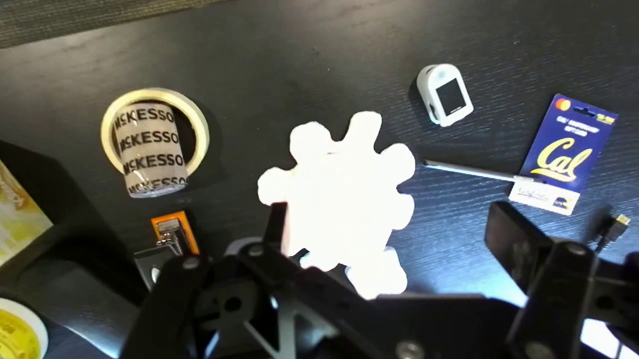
(1) between the white oximeter at pixel <446, 94> and the blue card at pixel <566, 145> which is further from camera
Solution: the blue card
(2) between point <150, 54> and point <453, 213> which is further from camera
Solution: point <453, 213>
(3) between point <505, 233> and the pen at pixel <472, 171> which is further from camera
Solution: the pen at pixel <472, 171>
